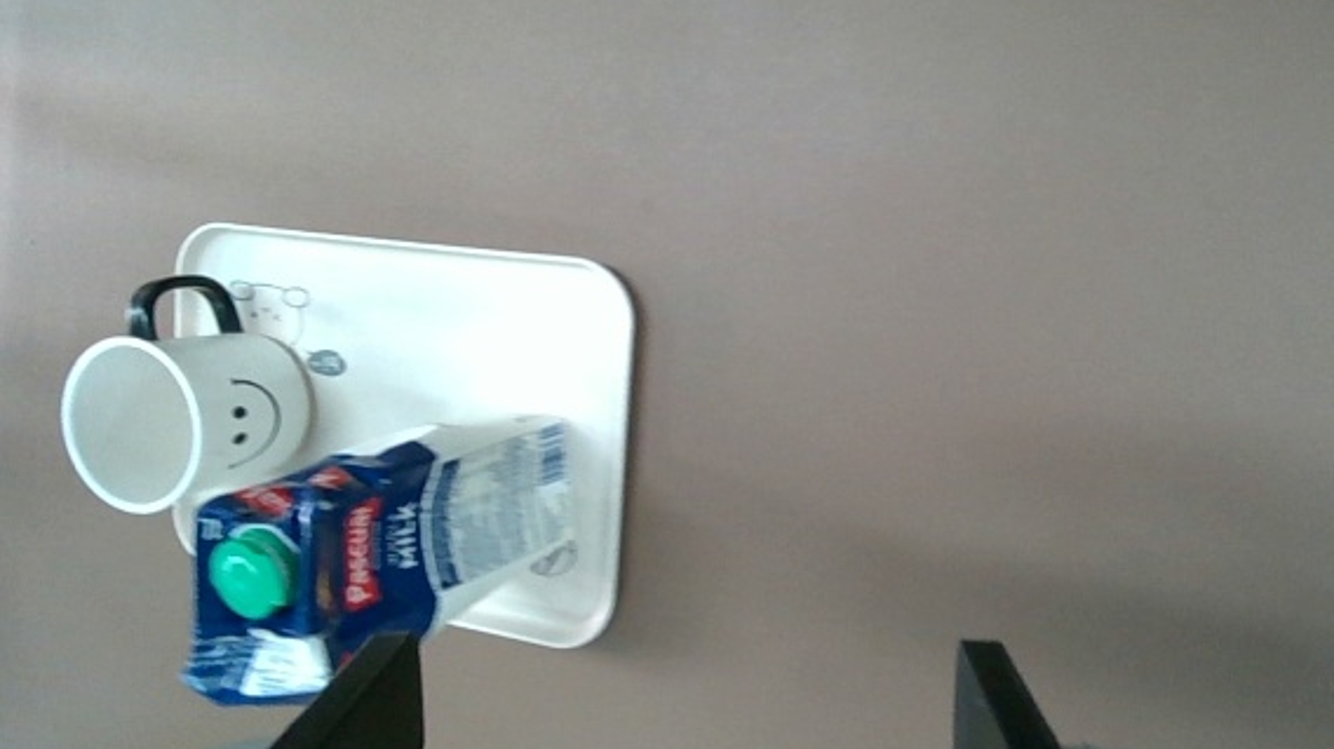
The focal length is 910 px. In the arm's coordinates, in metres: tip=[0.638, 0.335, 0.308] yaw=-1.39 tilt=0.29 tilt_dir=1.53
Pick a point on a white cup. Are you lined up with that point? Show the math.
White cup: at (205, 435)
Where the gripper would land: (900, 417)
Gap right in the image ≈ -0.354 m
Gap up in the image ≈ -0.006 m
Image right, in the arm's axes = (cos(yaw), sin(yaw)) = (cos(-1.39), sin(-1.39)) = (0.180, -0.984)
Image up, in the arm's axes = (-sin(yaw), cos(yaw)) = (0.984, 0.180)
Move = gap right * image right + gap up * image up = -0.354 * (0.180, -0.984) + (-0.006) * (0.984, 0.180) = (-0.070, 0.347) m
Goal = tip + move = (0.638, 0.335) + (-0.070, 0.347) = (0.568, 0.682) m
Length of the move = sqrt((-0.070)^2 + 0.347^2) = 0.354 m
Lined up (within 0.02 m)? 0.354 >= 0.02, so no
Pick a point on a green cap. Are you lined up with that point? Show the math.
Green cap: at (252, 569)
Where the gripper would land: (900, 417)
Gap right in the image ≈ -0.211 m
Gap up in the image ≈ -0.033 m
Image right, in the arm's axes = (cos(yaw), sin(yaw)) = (cos(-1.39), sin(-1.39)) = (0.180, -0.984)
Image up, in the arm's axes = (-sin(yaw), cos(yaw)) = (0.984, 0.180)
Move = gap right * image right + gap up * image up = -0.211 * (0.180, -0.984) + (-0.033) * (0.984, 0.180) = (-0.070, 0.202) m
Goal = tip + move = (0.638, 0.335) + (-0.070, 0.202) = (0.568, 0.537) m
Length of the move = sqrt((-0.070)^2 + 0.202^2) = 0.214 m
Lined up (within 0.02 m)? 0.214 >= 0.02, so no
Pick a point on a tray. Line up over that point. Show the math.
Tray: at (414, 334)
Where the gripper would land: (900, 417)
Gap right in the image ≈ -0.281 m
Gap up in the image ≈ 0.042 m
Image right, in the arm's axes = (cos(yaw), sin(yaw)) = (cos(-1.39), sin(-1.39)) = (0.180, -0.984)
Image up, in the arm's axes = (-sin(yaw), cos(yaw)) = (0.984, 0.180)
Move = gap right * image right + gap up * image up = -0.281 * (0.180, -0.984) + 0.042 * (0.984, 0.180) = (-0.009, 0.284) m
Goal = tip + move = (0.638, 0.335) + (-0.009, 0.284) = (0.629, 0.619) m
Length of the move = sqrt((-0.009)^2 + 0.284^2) = 0.284 m
Already lined up (within 0.02 m)? 0.284 >= 0.02, so no
